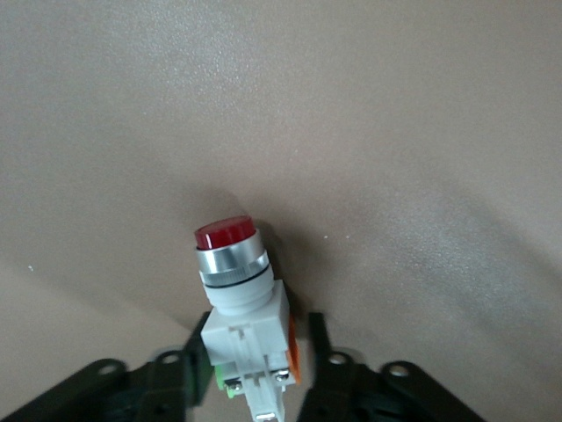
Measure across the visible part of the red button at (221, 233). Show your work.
True size ≈ 2.2 cm
Opposite edges: (196, 240), (253, 225)
Size in pixels = √((253 - 196)² + (240 - 225)²) = 59 px
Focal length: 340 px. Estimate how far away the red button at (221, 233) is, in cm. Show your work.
Depth = focal length · true size / size in pixels = 340 · 2.2 / 59 = 12.7 cm
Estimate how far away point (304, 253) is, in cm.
15.5
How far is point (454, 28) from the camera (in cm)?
13.4
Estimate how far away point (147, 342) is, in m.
0.167
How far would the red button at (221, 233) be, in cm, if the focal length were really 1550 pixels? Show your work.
Depth = focal length · true size / size in pixels = 1550 · 2.2 / 59 = 57.8 cm
